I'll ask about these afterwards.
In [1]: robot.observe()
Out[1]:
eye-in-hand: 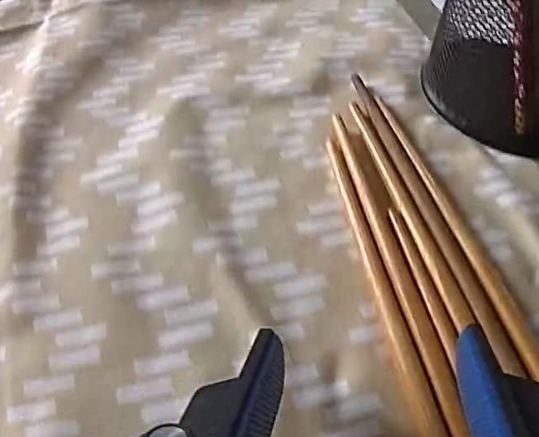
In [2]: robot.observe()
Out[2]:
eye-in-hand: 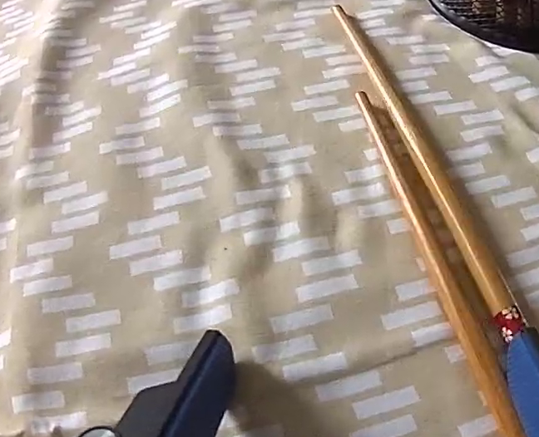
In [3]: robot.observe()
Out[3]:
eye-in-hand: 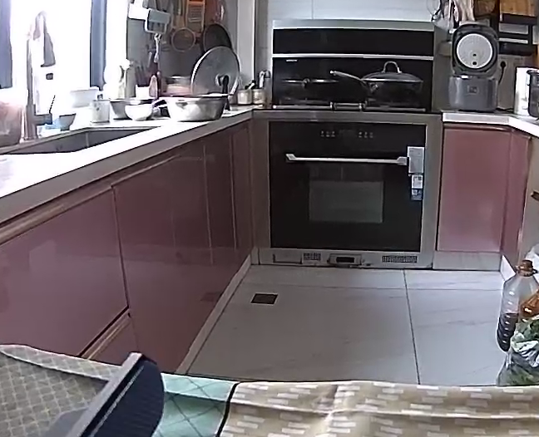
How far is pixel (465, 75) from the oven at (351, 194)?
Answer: approx. 0.900 m
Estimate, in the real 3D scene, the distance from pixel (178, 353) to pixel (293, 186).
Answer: approx. 1.170 m
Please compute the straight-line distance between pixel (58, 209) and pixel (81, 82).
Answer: approx. 1.519 m
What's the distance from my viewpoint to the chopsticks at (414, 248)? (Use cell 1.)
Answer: approx. 0.163 m
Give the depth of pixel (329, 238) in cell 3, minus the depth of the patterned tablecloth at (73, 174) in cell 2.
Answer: 2.402 m
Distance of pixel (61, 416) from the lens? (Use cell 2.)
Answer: approx. 0.121 m
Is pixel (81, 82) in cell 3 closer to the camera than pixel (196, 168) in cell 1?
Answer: nope
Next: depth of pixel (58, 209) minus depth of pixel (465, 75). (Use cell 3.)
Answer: approx. -1.569 m
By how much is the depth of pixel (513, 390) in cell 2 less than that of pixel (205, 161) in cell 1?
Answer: 0.088 m
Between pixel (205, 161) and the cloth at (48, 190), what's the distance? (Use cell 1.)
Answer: approx. 0.061 m
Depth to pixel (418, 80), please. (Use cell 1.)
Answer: approx. 0.225 m
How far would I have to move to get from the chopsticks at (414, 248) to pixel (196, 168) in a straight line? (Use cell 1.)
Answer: approx. 0.083 m
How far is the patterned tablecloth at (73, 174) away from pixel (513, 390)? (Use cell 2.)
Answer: approx. 0.149 m
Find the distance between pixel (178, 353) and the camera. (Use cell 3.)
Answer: approx. 1.596 m
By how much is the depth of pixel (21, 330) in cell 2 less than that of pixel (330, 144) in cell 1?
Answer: 0.060 m
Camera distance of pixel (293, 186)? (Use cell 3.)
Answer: approx. 2.517 m
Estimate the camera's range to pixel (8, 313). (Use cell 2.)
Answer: approx. 0.140 m
